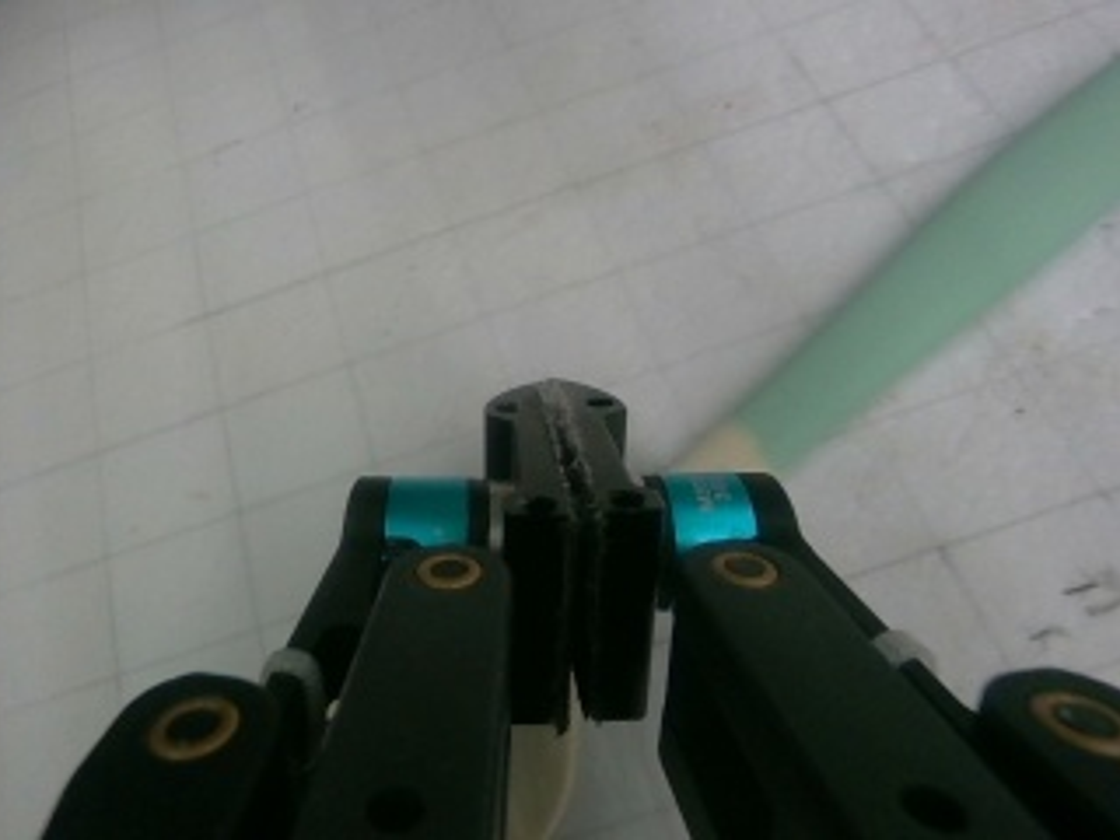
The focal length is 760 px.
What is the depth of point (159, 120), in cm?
16.6
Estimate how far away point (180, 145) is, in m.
0.161
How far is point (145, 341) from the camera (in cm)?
14.2
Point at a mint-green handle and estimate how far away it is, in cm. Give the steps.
Location: (1069, 166)
Edge pixels: (949, 199), (1020, 281)
Span in pixels = √((1020 − 949)² + (281 − 199)²) = 108 px
Real span ≈ 1.7 cm
Depth = focal length × real span / span in pixels = 760 × 1.7 / 108 = 12.0 cm
